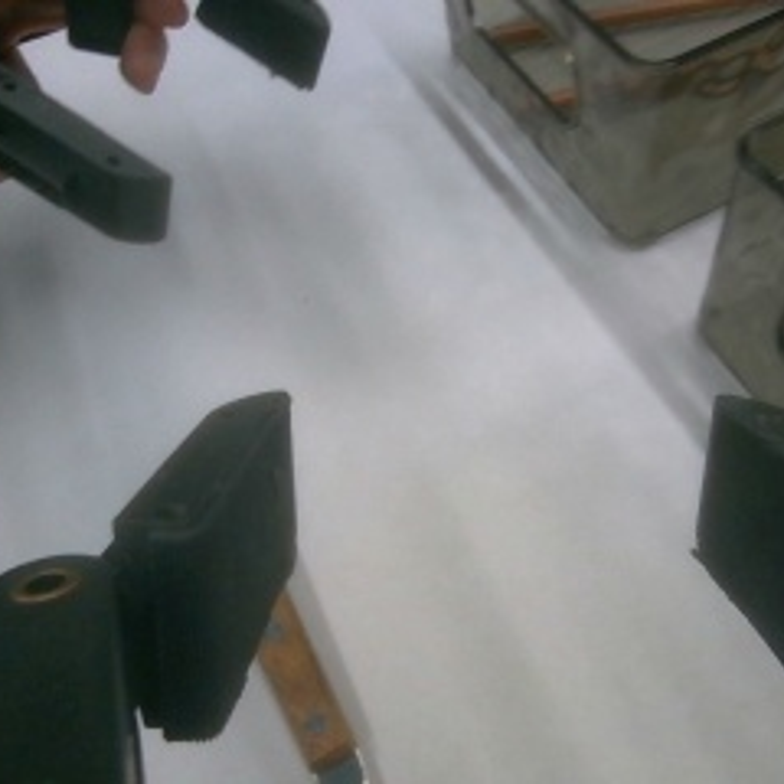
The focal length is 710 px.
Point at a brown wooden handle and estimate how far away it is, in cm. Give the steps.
Pixel: (321, 730)
Endpoints: (274, 694), (322, 672)
Size in the image = √((322 - 274)² + (694 - 672)²) = 53 px
Real size ≈ 1.4 cm
Distance = focal length × real size / size in the image = 710 × 1.4 / 53 = 18.8 cm
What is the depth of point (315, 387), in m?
0.25
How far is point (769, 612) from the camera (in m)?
0.08
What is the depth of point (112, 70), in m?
0.36
